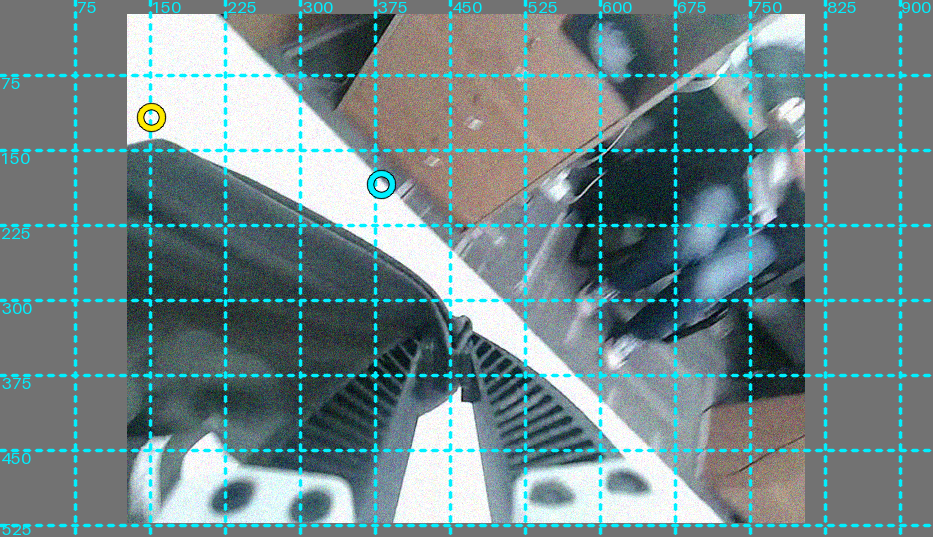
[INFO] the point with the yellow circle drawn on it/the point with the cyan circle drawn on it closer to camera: the point with the yellow circle drawn on it
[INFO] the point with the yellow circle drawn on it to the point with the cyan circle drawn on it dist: 170 millimetres
